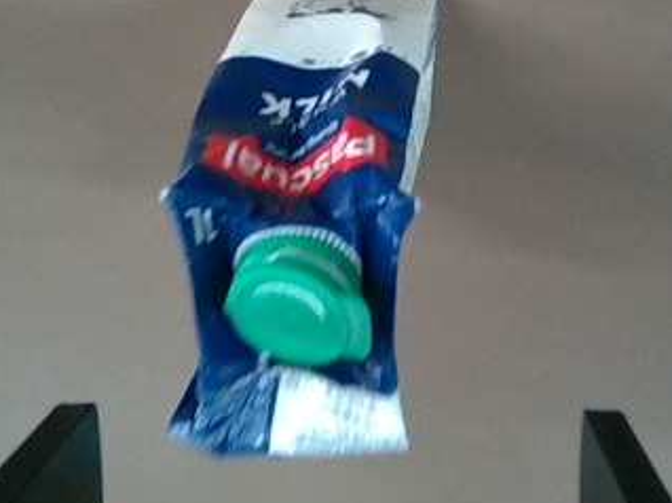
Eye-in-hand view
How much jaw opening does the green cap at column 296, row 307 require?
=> 3.2 cm
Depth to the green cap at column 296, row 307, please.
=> 19.0 cm
